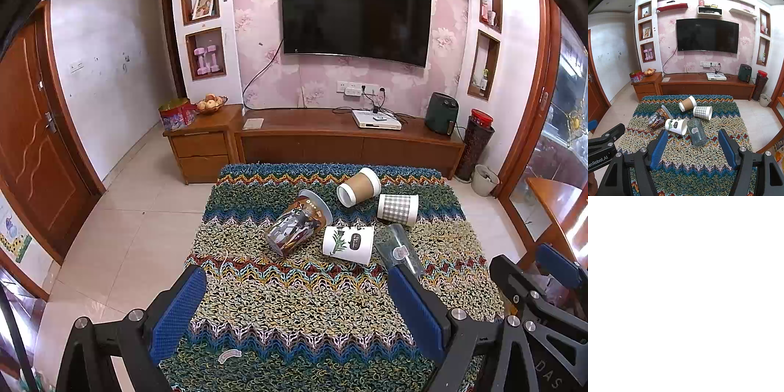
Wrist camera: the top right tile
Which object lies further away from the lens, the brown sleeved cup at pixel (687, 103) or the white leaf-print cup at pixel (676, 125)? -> The brown sleeved cup
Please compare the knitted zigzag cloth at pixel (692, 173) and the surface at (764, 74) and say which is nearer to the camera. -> The knitted zigzag cloth at pixel (692, 173)
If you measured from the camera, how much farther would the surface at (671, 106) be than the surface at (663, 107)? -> ~0.125 metres
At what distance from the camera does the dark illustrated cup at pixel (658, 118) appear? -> ~0.413 metres
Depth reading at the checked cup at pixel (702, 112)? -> ~0.431 metres
